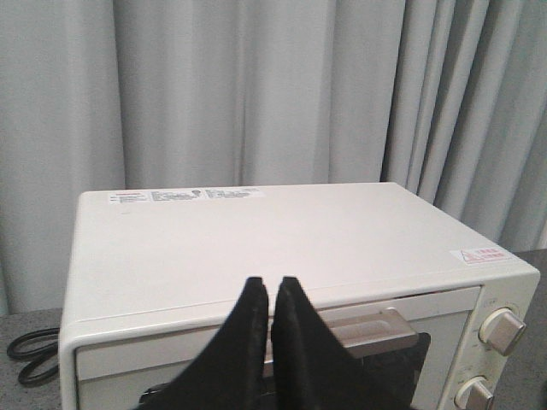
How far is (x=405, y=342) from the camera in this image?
27.5cm

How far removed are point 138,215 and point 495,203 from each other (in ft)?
2.177

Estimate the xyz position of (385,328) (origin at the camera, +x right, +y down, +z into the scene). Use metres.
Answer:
(0.073, 0.092, 0.278)

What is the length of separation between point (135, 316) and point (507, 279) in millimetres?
276

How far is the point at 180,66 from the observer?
0.485 meters

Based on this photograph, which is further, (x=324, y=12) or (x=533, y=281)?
(x=324, y=12)

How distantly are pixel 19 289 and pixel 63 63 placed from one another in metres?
0.291

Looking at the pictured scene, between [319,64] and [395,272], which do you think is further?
[319,64]

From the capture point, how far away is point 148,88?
1.652 feet

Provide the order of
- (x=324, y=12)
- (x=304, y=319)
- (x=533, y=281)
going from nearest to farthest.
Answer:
1. (x=304, y=319)
2. (x=533, y=281)
3. (x=324, y=12)

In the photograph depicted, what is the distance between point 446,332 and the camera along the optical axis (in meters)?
0.334

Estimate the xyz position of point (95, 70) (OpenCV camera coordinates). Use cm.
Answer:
(-18.7, -12.3, 44.5)

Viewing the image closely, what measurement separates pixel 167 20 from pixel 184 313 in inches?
13.73

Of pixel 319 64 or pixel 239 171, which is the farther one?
pixel 239 171

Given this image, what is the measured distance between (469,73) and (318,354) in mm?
687

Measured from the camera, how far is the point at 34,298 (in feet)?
1.775

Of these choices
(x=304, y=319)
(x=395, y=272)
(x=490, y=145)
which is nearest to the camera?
(x=304, y=319)

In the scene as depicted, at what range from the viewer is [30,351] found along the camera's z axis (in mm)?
459

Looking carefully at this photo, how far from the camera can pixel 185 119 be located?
0.505m

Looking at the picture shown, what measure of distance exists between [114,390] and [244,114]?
38.4 cm

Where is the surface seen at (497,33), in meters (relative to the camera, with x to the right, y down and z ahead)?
(0.328, -0.226, 0.625)

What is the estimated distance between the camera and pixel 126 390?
25.4 cm

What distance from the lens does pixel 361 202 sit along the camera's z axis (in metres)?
0.444
